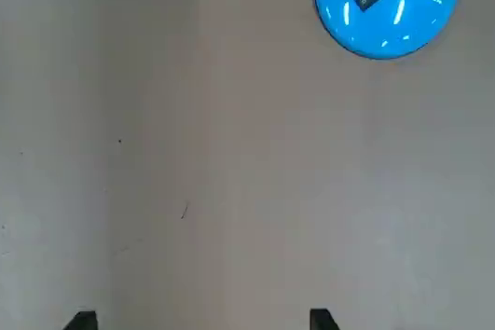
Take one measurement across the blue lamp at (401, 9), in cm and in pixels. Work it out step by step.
Real span ≈ 12.8 cm
Edges: (317, 9), (452, 9)
Span in pixels = 452 - 317 = 135 px
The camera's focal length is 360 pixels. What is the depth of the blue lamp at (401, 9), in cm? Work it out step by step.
Depth = focal length × real span / span in pixels = 360 × 12.8 / 135 = 34.1 cm
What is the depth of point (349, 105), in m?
0.37
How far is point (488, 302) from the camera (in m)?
0.39
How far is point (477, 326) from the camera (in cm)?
38.8
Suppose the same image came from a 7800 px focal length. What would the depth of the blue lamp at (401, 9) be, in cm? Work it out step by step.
Depth = focal length × real span / span in pixels = 7800 × 12.8 / 135 = 739.6 cm
